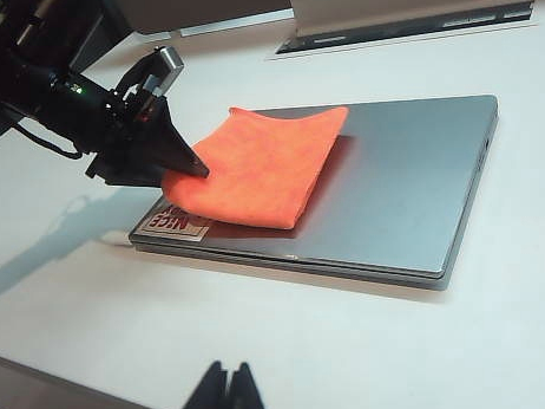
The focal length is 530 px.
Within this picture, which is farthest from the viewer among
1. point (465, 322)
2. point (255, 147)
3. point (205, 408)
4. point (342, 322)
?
point (255, 147)

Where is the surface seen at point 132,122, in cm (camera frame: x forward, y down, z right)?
(47.6, -7.3, -12.4)

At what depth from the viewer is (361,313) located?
0.40m

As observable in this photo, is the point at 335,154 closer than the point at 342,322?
No

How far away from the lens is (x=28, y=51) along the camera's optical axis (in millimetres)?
449

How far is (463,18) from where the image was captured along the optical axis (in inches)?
28.06

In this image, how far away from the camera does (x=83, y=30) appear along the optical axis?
47.9 centimetres

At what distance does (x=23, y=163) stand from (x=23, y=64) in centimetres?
47.0

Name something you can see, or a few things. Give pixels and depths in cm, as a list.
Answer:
- rag (264, 161): 53.7 cm
- laptop (405, 180): 46.6 cm

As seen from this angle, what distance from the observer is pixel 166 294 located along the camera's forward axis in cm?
49.5

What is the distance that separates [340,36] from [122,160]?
0.45 meters

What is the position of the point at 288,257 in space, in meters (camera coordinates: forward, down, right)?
(0.448, 0.044, 0.013)

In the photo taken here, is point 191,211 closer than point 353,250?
No

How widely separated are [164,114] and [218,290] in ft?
0.55

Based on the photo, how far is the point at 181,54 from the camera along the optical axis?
1.01 meters

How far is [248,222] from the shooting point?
479 millimetres

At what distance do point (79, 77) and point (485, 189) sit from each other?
368mm

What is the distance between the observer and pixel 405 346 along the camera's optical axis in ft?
1.20
